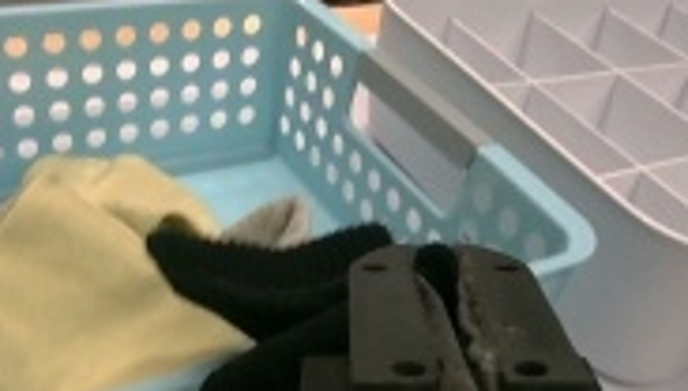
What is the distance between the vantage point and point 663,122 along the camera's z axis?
41.5cm

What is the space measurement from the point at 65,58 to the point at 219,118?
0.082 meters

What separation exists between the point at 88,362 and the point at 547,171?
0.186 m

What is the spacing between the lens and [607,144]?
0.372m

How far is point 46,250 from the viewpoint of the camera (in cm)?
23.2

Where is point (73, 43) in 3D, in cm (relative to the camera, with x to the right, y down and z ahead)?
(-11.2, -6.3, 34.7)

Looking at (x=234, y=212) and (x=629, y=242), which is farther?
(x=234, y=212)

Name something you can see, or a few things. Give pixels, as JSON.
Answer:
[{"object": "black cloth", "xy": [268, 287]}]

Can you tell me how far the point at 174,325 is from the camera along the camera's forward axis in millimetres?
237

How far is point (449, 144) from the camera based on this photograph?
308mm

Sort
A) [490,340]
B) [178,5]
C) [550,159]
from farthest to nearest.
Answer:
[178,5] → [550,159] → [490,340]

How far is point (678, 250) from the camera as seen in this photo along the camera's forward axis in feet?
0.905

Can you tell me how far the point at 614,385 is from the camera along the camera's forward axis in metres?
0.321

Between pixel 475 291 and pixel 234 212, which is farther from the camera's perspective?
pixel 234 212

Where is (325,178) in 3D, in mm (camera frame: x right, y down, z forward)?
(-8, -7, 385)

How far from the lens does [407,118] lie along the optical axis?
0.327 meters

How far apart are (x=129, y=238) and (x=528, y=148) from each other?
164 mm

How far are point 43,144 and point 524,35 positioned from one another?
0.281 m
